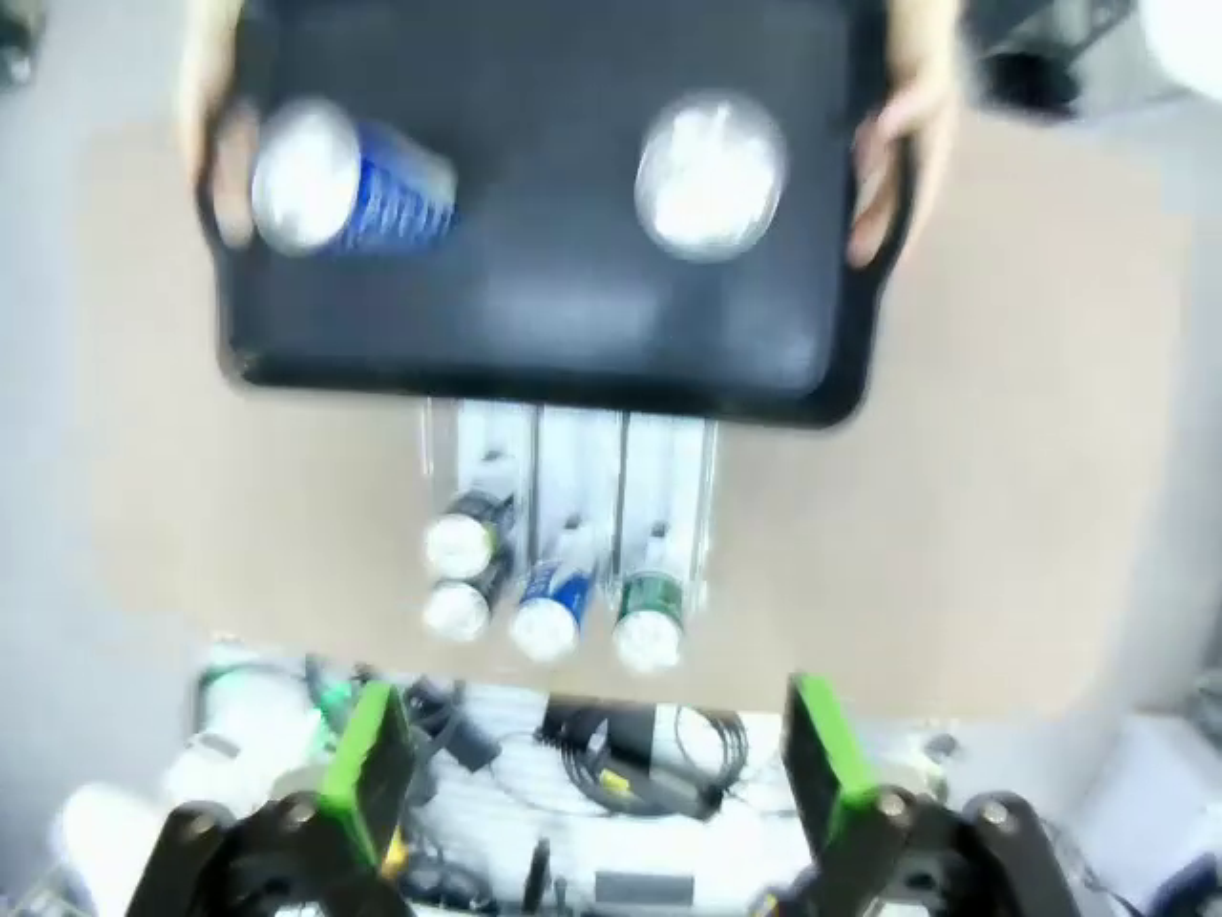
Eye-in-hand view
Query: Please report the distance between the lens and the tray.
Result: 40.2cm.
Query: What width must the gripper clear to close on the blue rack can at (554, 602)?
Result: 4.8cm.
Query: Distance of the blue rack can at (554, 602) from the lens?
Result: 49.6cm.
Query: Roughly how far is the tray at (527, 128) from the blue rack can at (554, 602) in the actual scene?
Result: 32.6cm.
